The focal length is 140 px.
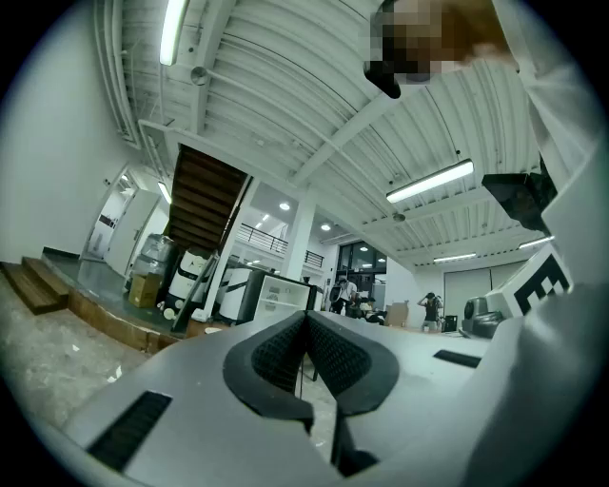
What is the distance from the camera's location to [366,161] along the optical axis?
7.027 feet

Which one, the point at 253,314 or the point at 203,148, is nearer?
the point at 253,314

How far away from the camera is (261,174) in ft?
8.204

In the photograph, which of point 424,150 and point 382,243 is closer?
point 424,150

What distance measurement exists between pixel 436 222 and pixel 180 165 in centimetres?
615.5

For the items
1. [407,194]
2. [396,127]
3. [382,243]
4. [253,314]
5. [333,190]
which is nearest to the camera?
[253,314]

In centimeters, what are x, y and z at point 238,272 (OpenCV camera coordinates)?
(-122.3, 55.4, 238.9)

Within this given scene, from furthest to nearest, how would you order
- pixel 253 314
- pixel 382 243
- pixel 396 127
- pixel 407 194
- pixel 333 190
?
pixel 382 243, pixel 333 190, pixel 407 194, pixel 396 127, pixel 253 314

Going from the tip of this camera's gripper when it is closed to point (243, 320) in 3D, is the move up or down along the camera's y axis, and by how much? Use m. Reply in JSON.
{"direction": "down", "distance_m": 0.616}

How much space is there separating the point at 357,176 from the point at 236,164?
2254 millimetres

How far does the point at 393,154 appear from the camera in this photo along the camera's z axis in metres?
1.878

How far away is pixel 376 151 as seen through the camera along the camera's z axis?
1.927 m

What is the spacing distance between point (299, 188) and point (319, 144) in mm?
992

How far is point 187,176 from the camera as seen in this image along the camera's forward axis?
2.475m

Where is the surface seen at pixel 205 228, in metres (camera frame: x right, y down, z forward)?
(-2.678, -0.333, 3.317)

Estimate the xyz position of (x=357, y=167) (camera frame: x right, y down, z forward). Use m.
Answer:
(0.760, -1.119, 1.987)

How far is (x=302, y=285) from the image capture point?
1.292 m

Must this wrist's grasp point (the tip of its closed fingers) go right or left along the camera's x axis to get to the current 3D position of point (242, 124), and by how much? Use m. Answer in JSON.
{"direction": "left", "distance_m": 1.048}

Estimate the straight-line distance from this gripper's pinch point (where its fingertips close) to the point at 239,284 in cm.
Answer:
256.7

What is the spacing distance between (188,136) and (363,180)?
3257mm

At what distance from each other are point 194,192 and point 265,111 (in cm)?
240.4

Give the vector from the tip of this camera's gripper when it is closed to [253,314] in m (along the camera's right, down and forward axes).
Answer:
(-0.414, 0.501, 0.877)

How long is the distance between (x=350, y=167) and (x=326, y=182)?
606 millimetres

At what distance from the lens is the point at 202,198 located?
2845 millimetres

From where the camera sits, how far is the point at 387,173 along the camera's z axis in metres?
2.248

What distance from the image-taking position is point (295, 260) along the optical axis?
8.024 feet

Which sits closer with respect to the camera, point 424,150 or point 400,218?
point 424,150
